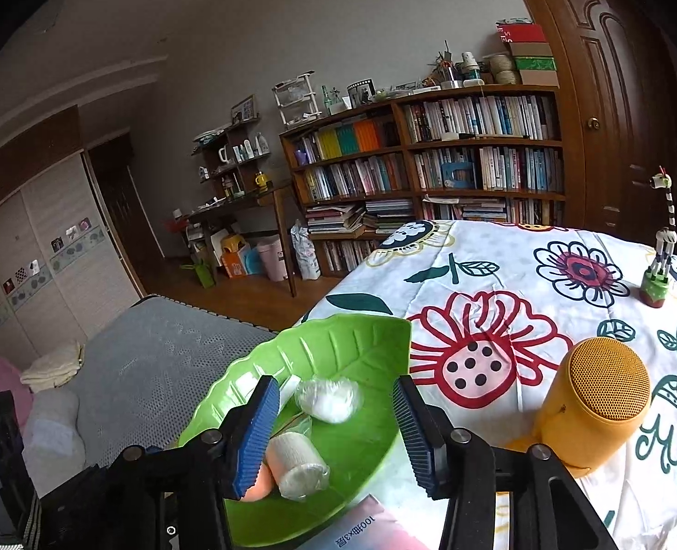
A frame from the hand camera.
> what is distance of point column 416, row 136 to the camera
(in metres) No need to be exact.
1.32 metres
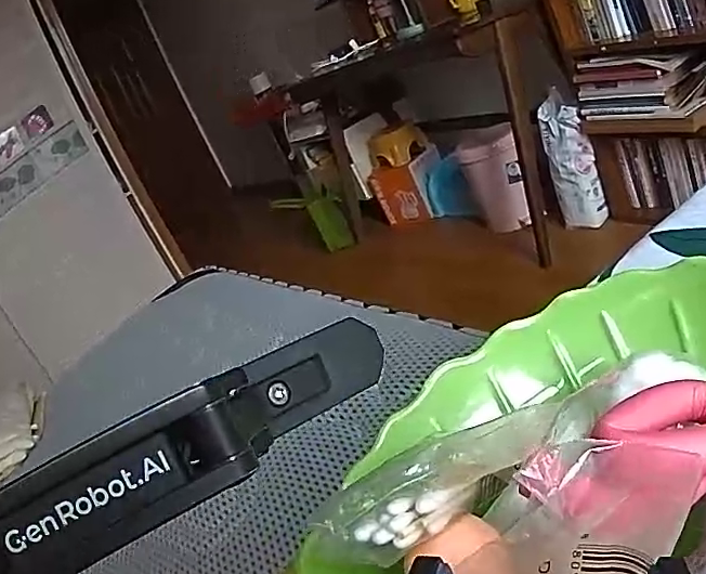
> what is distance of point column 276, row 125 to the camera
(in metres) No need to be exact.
3.76 metres
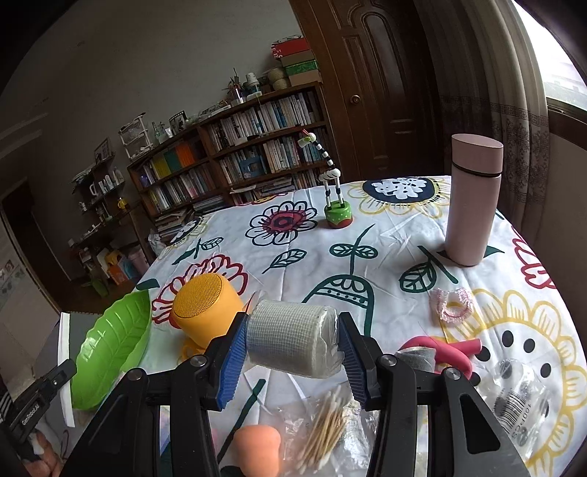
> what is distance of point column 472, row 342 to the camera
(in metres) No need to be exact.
0.15 metres
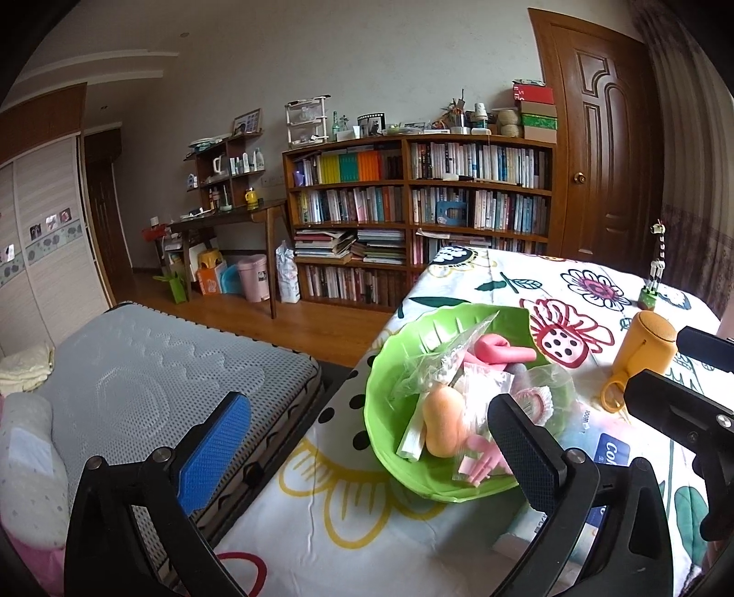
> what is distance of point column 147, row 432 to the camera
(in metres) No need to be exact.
0.54 metres
